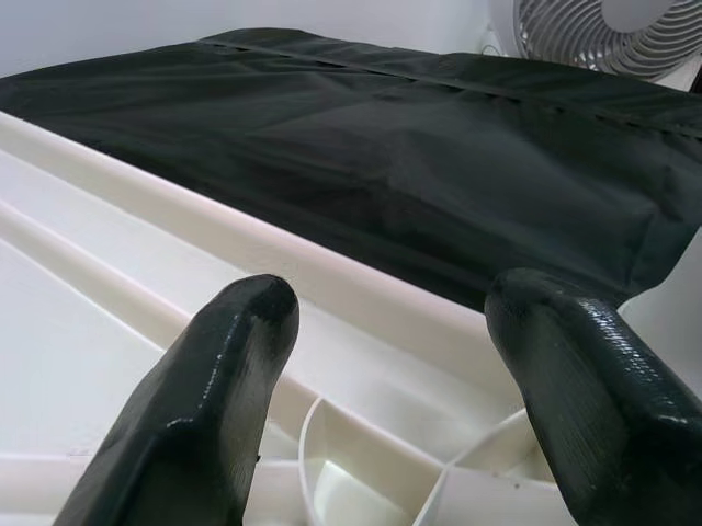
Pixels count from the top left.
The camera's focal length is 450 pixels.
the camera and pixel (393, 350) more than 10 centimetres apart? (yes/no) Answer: yes
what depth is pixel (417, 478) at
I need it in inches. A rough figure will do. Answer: 5 inches
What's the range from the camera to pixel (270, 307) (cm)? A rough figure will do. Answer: 8 centimetres
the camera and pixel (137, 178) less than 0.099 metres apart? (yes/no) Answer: no
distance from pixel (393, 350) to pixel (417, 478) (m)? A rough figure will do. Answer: 0.05 metres
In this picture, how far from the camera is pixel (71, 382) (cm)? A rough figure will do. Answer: 15 centimetres
